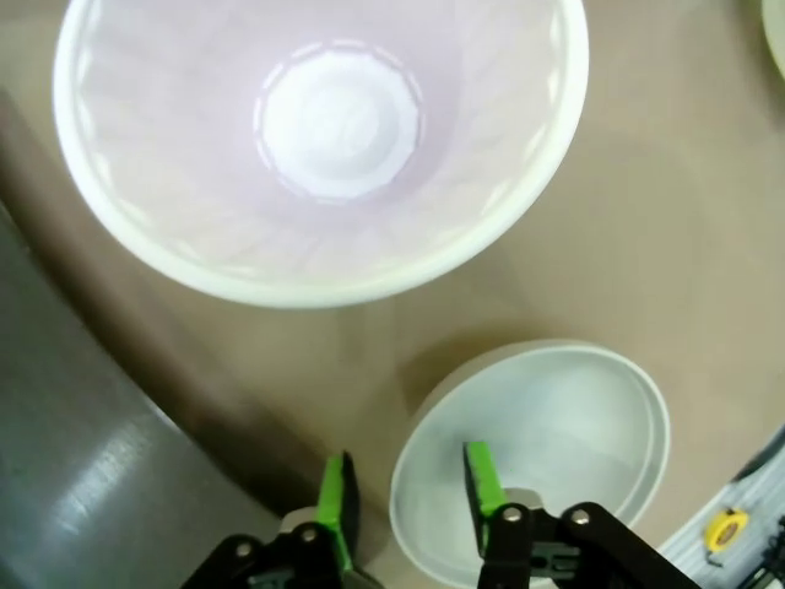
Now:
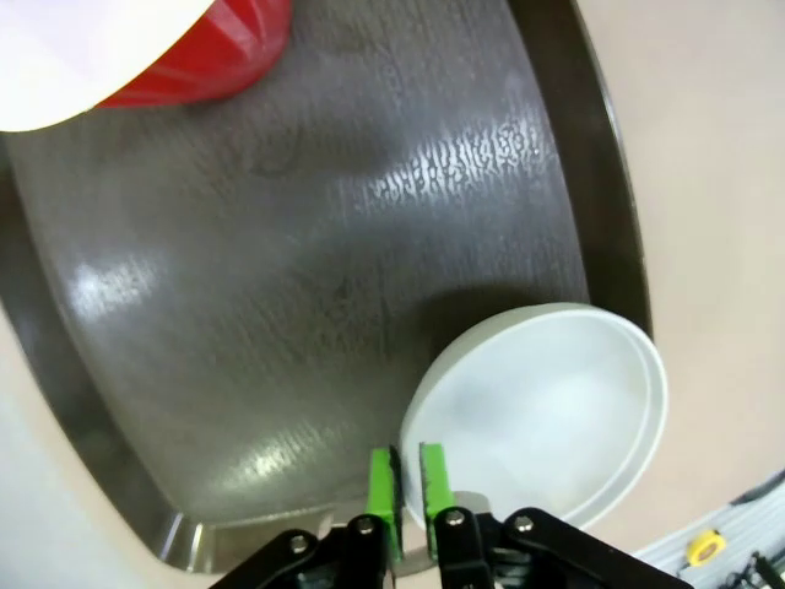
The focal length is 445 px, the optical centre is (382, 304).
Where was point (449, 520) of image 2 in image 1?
on the gripper
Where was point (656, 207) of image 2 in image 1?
[283, 360]
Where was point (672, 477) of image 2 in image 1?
hidden
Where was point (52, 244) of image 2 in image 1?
out of view
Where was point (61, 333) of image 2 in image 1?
out of view
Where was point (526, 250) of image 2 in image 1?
[152, 475]
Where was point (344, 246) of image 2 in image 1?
[44, 508]
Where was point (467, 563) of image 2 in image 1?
on the gripper
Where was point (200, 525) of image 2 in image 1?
out of view
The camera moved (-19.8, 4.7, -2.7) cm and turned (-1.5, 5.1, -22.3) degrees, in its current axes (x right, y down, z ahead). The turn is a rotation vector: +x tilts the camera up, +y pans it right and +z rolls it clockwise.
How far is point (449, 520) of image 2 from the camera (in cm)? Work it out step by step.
Same point in image 1: it moves with the camera, so can't triangulate
Depth by eye ~ 9.5 cm
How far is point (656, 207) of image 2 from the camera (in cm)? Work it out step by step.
Same point in image 1: (283, 360)
Lens distortion: too large to triangulate
Depth by eye ~ 19.4 cm
